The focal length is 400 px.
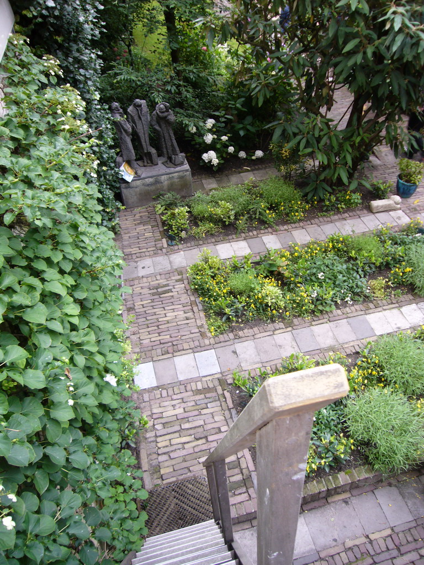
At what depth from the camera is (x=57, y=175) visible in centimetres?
306

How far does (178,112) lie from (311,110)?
294 centimetres

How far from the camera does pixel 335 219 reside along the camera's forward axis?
7730mm

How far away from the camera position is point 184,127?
9109 millimetres

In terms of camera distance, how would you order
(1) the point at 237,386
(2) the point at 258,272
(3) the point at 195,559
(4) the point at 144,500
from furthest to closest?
(2) the point at 258,272 > (1) the point at 237,386 > (4) the point at 144,500 > (3) the point at 195,559

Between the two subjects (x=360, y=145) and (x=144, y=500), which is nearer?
(x=144, y=500)

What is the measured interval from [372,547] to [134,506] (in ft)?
8.15

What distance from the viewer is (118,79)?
8.09m

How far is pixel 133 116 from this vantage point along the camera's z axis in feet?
24.9

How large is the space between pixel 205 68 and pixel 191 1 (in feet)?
5.34

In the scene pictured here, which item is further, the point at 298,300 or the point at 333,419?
the point at 298,300

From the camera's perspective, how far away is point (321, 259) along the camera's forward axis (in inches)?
263

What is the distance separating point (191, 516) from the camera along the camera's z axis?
415 cm

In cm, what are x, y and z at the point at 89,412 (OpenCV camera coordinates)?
(-93, 99, 306)

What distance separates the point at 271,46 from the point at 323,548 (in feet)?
25.3

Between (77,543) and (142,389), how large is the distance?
2.94 meters

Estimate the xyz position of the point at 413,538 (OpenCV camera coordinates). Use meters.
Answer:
(2.06, 2.63, 4.12)

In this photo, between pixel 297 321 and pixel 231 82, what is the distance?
6301 millimetres

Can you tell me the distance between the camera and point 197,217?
25.1 feet

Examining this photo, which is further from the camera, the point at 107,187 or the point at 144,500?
the point at 107,187

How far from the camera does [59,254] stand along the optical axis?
2.93m

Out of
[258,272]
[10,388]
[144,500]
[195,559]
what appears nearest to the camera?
[10,388]

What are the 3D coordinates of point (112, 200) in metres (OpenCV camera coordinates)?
(-1.89, -1.56, 7.64)
